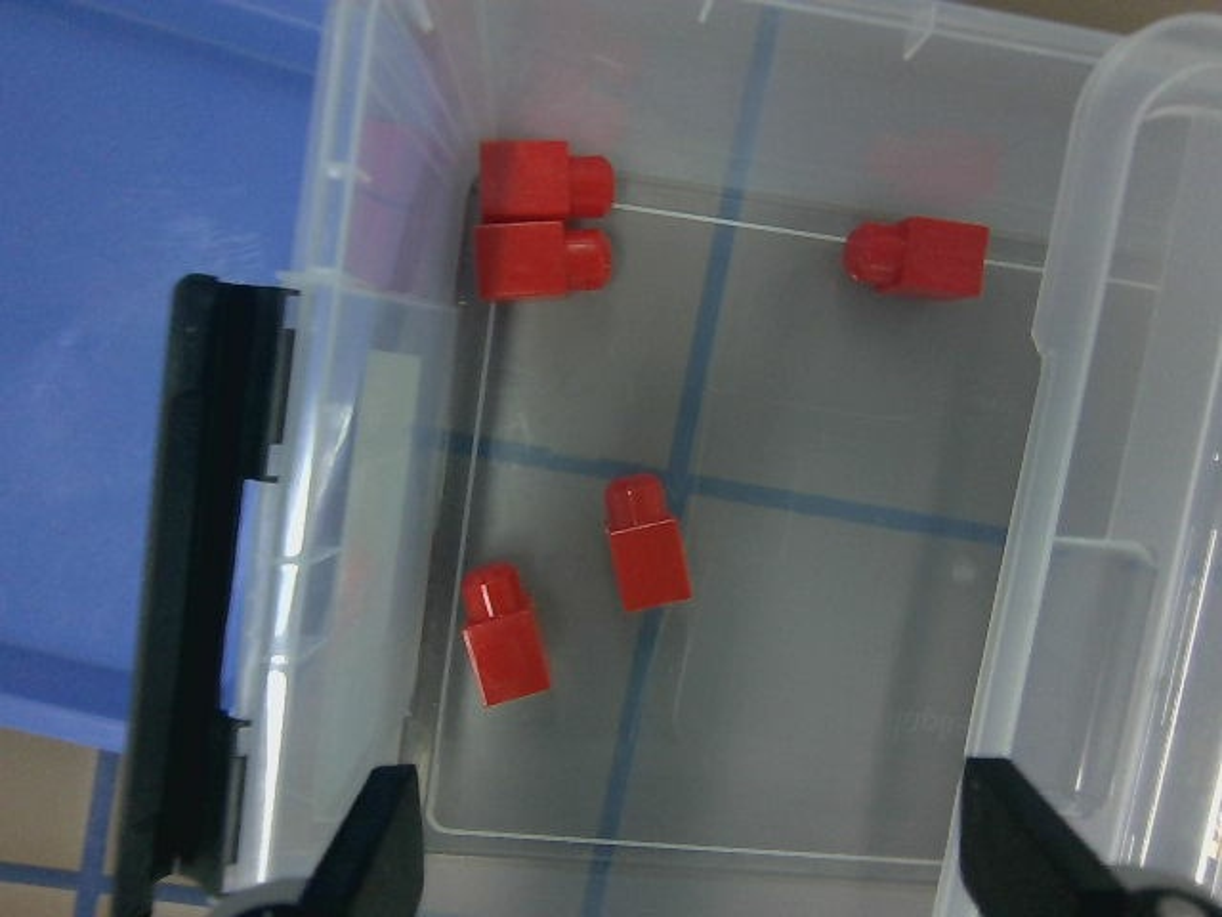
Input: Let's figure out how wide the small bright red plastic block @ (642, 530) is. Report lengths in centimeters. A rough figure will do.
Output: About 3 cm.
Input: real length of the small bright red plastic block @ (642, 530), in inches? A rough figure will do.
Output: About 2 in.
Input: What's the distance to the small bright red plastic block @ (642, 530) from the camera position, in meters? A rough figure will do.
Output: About 0.38 m.
